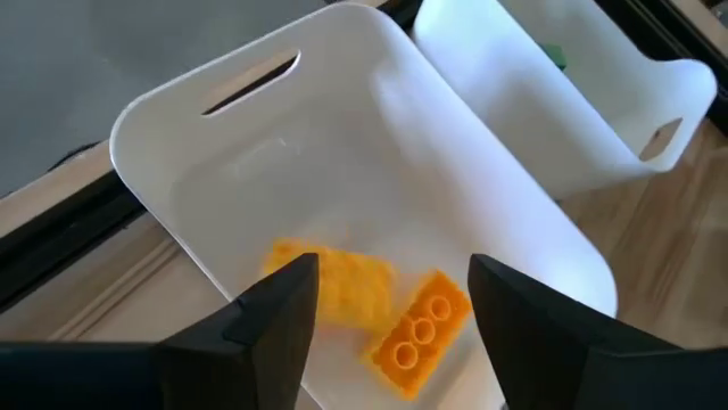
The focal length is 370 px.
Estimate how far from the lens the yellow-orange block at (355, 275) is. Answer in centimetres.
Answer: 18.9 cm
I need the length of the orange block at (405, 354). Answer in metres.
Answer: 0.062 m
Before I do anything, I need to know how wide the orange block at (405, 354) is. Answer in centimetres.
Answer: 2.9 cm
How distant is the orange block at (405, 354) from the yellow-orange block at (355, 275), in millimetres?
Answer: 48 mm
